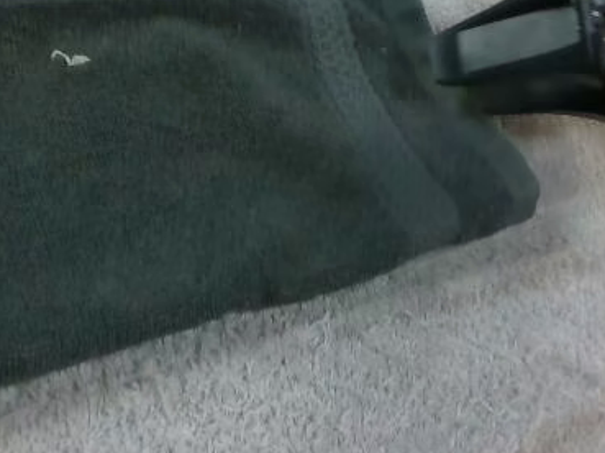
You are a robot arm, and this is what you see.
Give me the depth of the spot at pixel (287,286). No need to be exact.
Answer: 36 cm
The spot at pixel (295,82) is how far from the spot at pixel (550,394)? No need to be exact.
Answer: 16 cm
is the spot at pixel (177,319) further away than 23 cm from cam
True or false?
Answer: true
